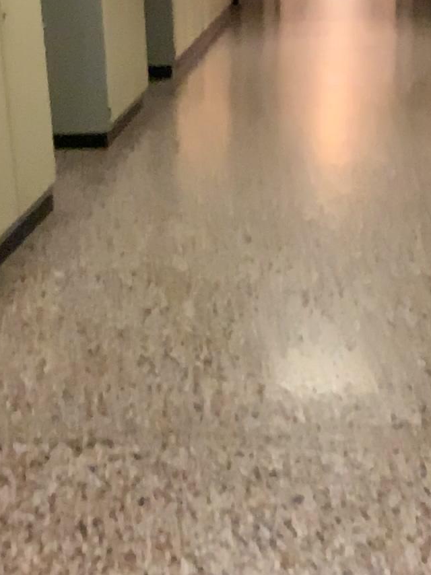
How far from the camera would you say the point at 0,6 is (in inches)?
165

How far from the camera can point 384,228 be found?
187 inches

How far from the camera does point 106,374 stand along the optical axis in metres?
3.40

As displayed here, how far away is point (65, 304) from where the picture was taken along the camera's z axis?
157 inches

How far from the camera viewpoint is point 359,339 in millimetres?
3629

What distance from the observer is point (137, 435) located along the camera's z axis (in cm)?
301

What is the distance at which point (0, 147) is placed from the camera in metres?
4.20

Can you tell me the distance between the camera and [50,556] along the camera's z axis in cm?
245

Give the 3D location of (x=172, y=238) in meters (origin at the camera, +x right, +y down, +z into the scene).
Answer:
(-0.19, -0.21, 4.70)

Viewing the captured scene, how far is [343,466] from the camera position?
2821mm
